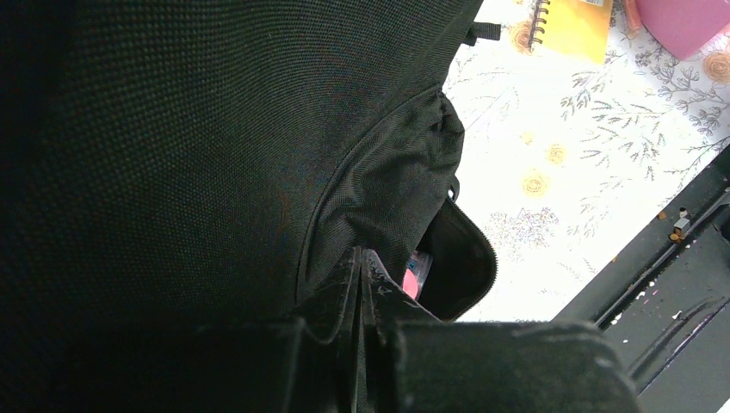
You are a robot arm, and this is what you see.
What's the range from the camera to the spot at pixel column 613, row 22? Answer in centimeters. about 42.4 centimeters
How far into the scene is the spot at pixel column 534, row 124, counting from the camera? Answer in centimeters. about 40.2 centimeters
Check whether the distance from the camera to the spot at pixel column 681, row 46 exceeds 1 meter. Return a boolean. false
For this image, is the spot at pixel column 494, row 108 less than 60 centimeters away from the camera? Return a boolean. true
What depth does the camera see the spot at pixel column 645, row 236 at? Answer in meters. about 0.388 meters
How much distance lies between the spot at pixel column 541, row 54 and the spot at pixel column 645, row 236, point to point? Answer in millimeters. about 228 millimeters
